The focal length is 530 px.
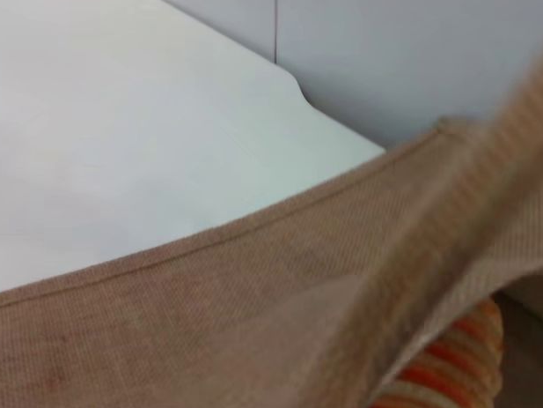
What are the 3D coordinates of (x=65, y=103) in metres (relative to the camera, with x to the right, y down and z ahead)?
(-0.192, -0.094, 0.504)

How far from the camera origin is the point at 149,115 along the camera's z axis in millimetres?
494

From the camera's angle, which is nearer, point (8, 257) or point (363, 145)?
point (8, 257)

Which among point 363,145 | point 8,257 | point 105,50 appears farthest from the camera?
point 105,50

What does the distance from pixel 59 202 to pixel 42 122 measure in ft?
0.348

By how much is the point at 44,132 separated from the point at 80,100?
0.051 m

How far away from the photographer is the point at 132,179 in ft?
1.431

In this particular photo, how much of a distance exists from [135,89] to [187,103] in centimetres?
5.5

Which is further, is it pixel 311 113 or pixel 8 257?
pixel 311 113

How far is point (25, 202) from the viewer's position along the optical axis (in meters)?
0.419

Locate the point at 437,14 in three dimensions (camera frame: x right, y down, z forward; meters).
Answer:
(0.121, -0.138, 0.391)

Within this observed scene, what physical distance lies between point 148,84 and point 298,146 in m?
0.171

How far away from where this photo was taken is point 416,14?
0.403 meters

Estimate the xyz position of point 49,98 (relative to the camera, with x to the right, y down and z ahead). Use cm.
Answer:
(-20.9, -10.0, 50.9)

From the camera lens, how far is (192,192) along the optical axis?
0.427 m

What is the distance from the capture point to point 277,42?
1.760 feet

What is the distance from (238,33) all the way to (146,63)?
10.3cm

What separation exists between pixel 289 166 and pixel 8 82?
0.968 feet

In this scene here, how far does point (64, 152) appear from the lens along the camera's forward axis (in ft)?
1.501

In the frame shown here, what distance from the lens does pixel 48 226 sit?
0.402 meters

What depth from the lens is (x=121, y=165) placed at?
1.469 ft

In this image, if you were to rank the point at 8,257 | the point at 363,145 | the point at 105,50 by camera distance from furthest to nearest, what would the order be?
the point at 105,50 → the point at 363,145 → the point at 8,257

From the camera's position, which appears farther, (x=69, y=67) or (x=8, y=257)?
(x=69, y=67)
